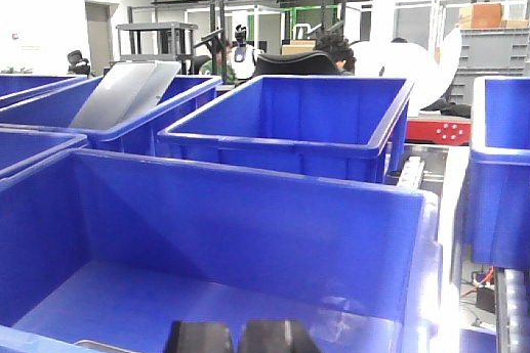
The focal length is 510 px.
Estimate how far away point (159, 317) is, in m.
0.61
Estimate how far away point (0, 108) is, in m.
1.05
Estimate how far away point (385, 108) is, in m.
1.02
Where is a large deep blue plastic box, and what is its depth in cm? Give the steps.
Location: (317, 126)
Edges: (196, 112), (405, 132)
Size in pixels = sqrt((405 - 196)^2 + (132 - 112)^2) = 210 px
Physical size: about 40.3 cm
Distance from the camera = focal length * physical size / size in pixels = 510 * 40.3 / 210 = 97.9 cm
